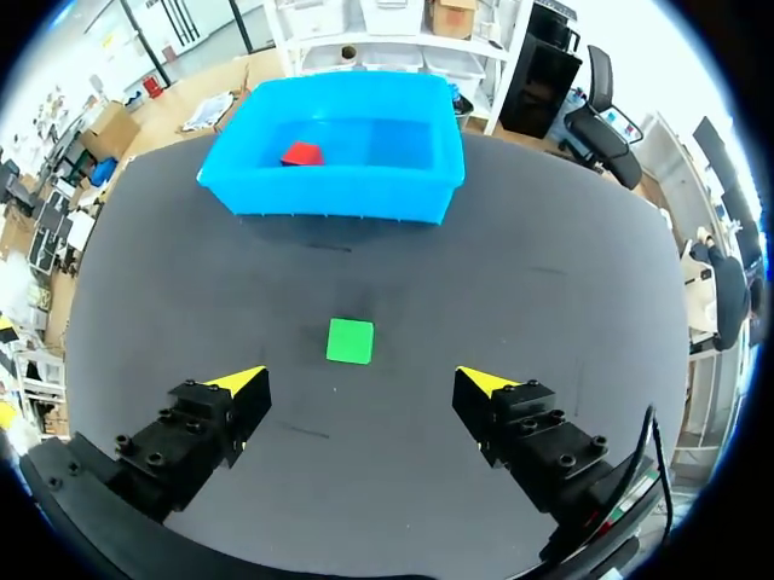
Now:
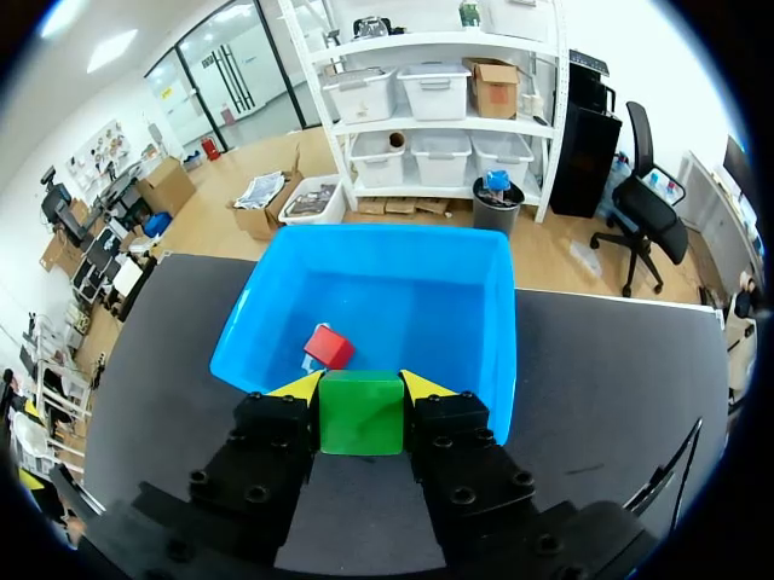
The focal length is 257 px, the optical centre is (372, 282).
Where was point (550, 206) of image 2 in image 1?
[500, 121]
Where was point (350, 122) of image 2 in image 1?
[302, 38]
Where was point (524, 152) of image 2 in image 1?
[476, 70]
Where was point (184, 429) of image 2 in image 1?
[158, 290]
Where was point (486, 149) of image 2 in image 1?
[438, 64]
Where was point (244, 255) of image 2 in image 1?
hidden
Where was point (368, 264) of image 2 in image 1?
[333, 107]
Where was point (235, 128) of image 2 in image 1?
[177, 63]
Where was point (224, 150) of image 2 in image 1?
[166, 85]
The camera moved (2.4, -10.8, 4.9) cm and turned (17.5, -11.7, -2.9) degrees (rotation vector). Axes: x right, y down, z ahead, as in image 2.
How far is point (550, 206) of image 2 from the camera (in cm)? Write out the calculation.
In image 1: (500, 121)
Lens distortion: too large to triangulate
Depth ≈ 126.8 cm
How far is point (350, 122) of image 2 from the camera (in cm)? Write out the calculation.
In image 1: (302, 38)
Lens distortion: too large to triangulate
Depth ≈ 104.2 cm
